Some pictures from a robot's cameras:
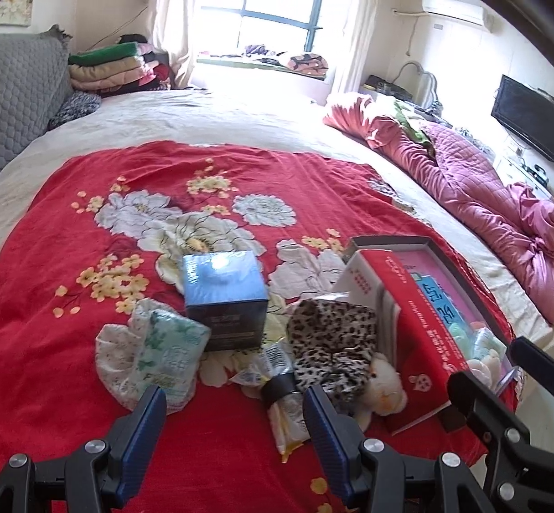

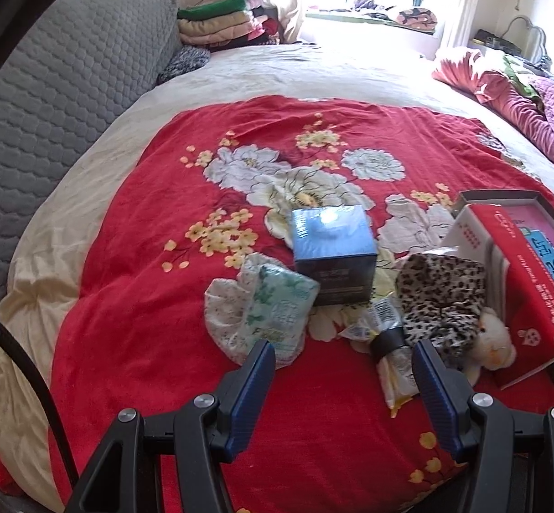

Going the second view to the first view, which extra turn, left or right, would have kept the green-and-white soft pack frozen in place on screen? left
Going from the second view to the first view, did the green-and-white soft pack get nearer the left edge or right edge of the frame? left edge
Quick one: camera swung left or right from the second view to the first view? right
